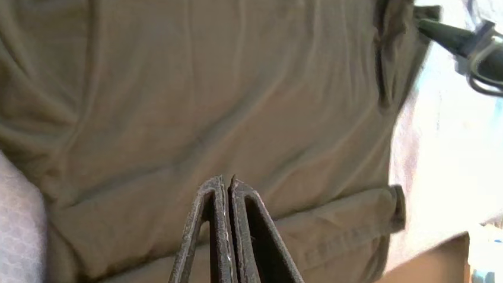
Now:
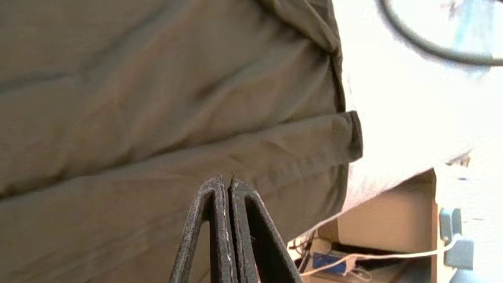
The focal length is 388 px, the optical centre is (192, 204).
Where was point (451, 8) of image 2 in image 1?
hidden
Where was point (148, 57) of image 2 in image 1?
[227, 147]
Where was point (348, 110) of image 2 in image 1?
[392, 183]
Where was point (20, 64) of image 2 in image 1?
[127, 161]
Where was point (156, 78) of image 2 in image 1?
[232, 165]
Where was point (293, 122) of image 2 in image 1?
[344, 198]
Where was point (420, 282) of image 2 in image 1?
out of view
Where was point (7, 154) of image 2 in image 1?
[111, 240]
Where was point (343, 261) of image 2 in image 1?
out of view
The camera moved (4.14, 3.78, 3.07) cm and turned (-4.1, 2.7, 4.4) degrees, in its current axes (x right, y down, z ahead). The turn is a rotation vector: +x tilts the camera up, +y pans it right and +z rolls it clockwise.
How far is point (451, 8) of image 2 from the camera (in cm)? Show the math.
Same point in image 1: hidden, so can't triangulate
Depth: about 84.9 cm
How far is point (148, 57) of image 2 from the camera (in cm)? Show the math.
Same point in image 1: (227, 147)
Lens distortion: small
Corrected for the turn = (227, 147) rotated by (4.1, -2.7, -4.4) degrees = (203, 117)
Disparity in y = 117 - 57 = 60 px
Pixels from centre = 117 - 204 = -87 px
Depth = (focal length * move down - pixels from centre * move ahead) / disparity = (388 * 3.78 - (-87) * 3.07) / 60 = (1466.64 - (-267.09)) / 60 = 1733.73 / 60 = 28.9 cm
